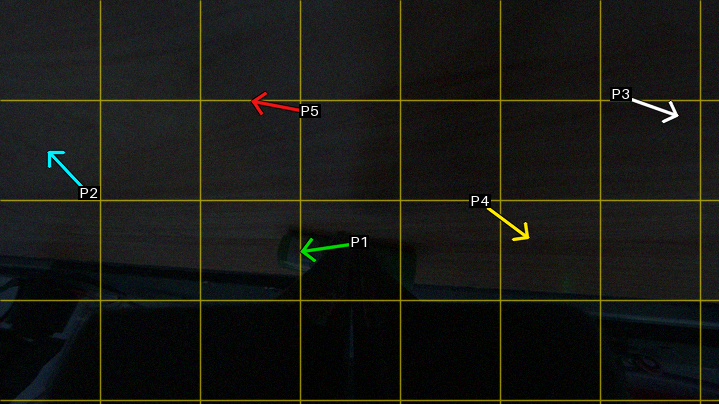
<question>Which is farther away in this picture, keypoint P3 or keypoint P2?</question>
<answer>Comparing how far keypoint P3 and keypoint P2 are from the camera, the farther is keypoint P2.</answer>
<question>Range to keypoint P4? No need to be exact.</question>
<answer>Keypoint P4 sits 147mm from the camera.</answer>
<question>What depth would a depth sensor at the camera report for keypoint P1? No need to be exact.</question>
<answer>Relative to the camera, keypoint P1 sits at a depth of 182mm.</answer>
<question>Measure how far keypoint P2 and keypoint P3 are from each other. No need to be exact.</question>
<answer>The segment joining keypoint P2 and keypoint P3 has a length of 214mm.</answer>
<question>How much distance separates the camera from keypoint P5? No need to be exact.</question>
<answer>From the viewpoint of this photo, keypoint P5 is 101mm away.</answer>
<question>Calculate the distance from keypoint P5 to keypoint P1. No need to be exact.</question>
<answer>The distance of keypoint P5 from keypoint P1 is about 97mm.</answer>
